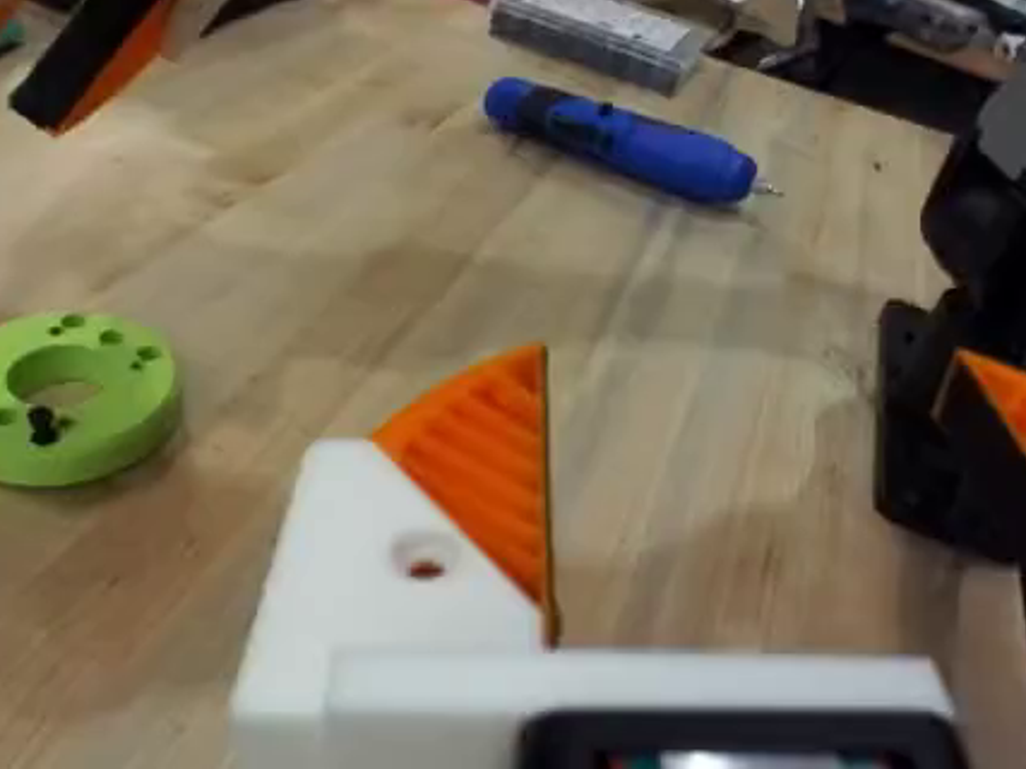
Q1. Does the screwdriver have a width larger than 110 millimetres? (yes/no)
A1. No

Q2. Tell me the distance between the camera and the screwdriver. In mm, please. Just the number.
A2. 623

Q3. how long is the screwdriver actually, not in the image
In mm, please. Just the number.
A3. 211

